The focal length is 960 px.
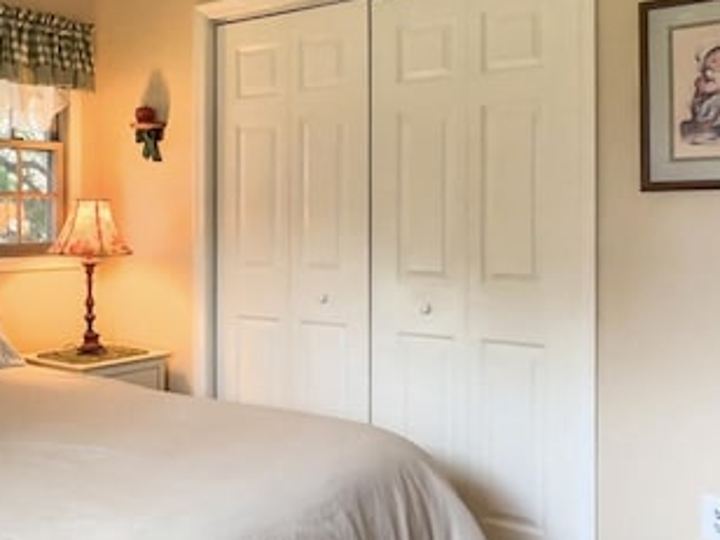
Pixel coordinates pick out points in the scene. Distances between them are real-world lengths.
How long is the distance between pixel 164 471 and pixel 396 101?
1.84m

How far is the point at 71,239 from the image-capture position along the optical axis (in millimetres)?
3750

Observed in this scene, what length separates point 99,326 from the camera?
420 cm

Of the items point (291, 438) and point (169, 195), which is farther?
point (169, 195)

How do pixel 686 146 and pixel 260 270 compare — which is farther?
pixel 260 270

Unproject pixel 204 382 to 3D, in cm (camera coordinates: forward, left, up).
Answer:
(389, 64, -46)

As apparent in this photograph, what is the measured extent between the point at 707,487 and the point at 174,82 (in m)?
2.48

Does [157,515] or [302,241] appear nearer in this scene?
[157,515]

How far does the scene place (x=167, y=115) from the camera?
3.96 meters

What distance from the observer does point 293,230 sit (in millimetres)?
3695

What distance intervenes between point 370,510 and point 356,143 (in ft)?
5.55

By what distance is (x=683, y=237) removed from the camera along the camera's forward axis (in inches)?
113

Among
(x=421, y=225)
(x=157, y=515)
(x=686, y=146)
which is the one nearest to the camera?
(x=157, y=515)

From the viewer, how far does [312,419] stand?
257 centimetres

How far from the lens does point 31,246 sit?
3.87m

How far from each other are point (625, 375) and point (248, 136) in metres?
1.70

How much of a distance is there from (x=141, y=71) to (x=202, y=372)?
1.30 metres

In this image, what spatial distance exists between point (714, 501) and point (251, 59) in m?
2.27

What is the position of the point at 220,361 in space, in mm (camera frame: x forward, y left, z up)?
(3906, 572, -375)

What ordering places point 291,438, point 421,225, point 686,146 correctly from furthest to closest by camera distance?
1. point 421,225
2. point 686,146
3. point 291,438

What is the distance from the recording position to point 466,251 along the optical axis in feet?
10.8

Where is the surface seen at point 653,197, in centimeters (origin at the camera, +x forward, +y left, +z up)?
(292, -83, 20)

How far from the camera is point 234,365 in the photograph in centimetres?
387
